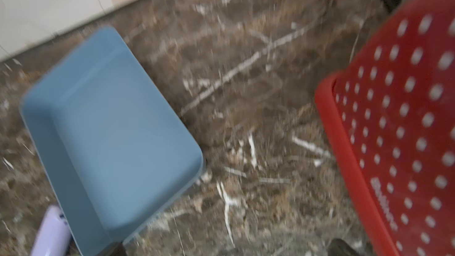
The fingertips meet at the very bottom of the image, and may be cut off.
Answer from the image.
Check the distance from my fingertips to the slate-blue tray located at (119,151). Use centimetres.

~27.1 centimetres

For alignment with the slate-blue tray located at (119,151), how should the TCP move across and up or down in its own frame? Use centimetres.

16.2 centimetres to the left and 7.3 centimetres down

